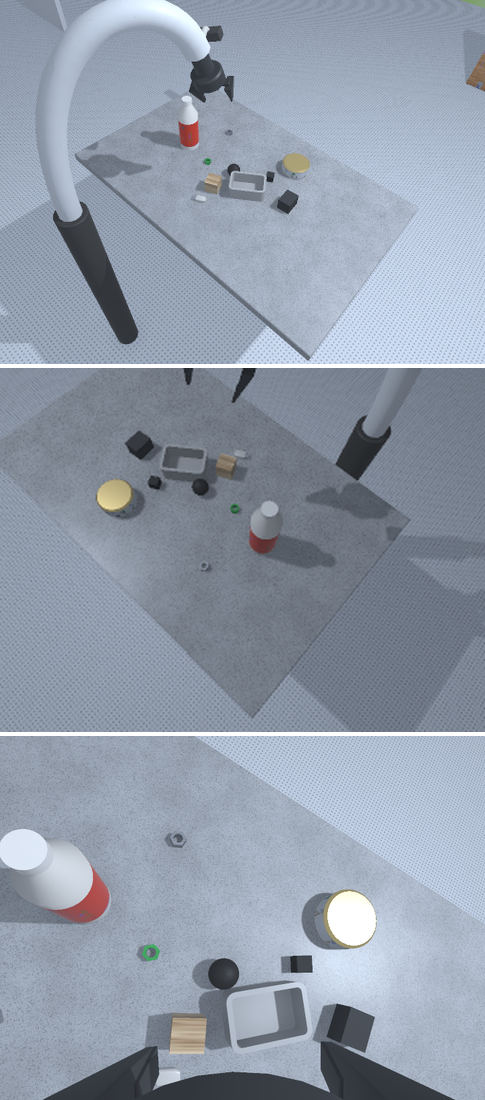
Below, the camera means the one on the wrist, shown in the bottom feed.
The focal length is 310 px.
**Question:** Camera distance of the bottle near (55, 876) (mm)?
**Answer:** 247 mm

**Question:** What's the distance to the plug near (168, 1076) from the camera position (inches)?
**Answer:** 14.9 in

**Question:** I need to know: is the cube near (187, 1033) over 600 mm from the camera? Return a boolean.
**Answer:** false

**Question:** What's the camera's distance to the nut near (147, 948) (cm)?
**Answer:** 39.2 cm

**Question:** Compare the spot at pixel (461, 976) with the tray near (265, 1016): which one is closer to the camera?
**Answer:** the tray near (265, 1016)

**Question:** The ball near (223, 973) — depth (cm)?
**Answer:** 38.2 cm

